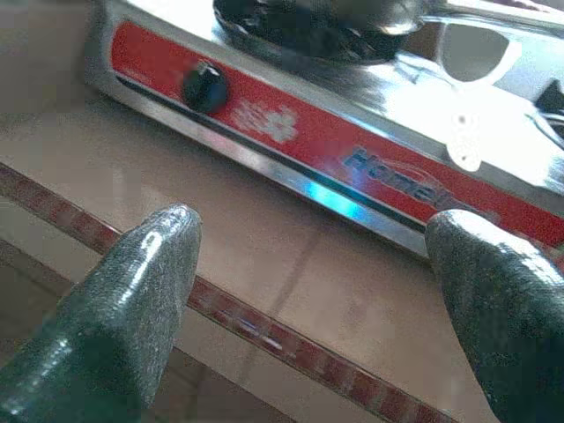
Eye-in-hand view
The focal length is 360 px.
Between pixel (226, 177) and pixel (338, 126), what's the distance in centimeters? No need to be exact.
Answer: ~11 cm
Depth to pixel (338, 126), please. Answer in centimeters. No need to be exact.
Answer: ~27 cm
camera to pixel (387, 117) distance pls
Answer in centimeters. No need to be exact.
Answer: ~26 cm
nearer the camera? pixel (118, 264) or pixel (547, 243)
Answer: pixel (118, 264)
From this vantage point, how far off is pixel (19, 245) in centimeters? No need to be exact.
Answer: ~27 cm
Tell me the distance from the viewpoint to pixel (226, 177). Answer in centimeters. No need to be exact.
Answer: ~33 cm
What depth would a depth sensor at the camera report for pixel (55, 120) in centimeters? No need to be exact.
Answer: ~32 cm
